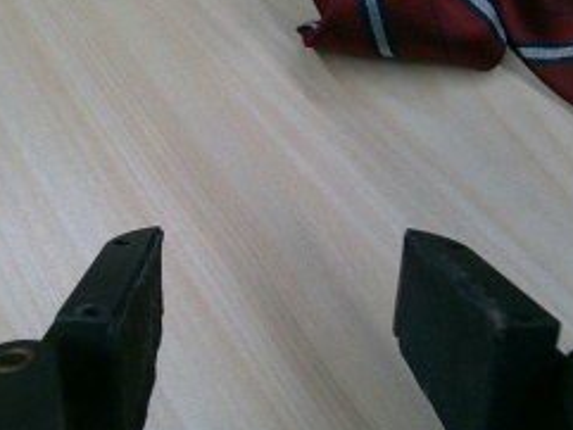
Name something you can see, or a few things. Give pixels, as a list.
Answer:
- red striped bow tie (536, 10)

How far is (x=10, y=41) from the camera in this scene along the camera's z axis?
0.680ft

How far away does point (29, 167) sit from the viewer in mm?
190

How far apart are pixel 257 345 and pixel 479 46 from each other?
0.124 meters

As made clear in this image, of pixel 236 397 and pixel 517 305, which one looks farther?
pixel 236 397

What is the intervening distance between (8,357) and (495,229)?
15.2 centimetres

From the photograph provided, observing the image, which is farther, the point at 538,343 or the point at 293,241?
the point at 293,241

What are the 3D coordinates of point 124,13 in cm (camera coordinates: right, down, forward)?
(-6.7, -8.3, 20.8)

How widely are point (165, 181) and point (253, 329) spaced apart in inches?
2.44

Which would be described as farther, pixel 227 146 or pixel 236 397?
pixel 227 146

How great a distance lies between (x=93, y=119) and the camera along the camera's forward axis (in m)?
0.195

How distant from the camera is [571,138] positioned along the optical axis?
18.2 cm

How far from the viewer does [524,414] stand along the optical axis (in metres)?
0.075

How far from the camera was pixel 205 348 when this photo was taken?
0.168 meters

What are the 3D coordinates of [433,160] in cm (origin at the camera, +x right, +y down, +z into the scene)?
(4.9, -1.8, 18.3)

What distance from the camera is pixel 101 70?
201 mm

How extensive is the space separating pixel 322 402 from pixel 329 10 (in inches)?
4.95

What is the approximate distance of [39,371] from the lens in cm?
6.2
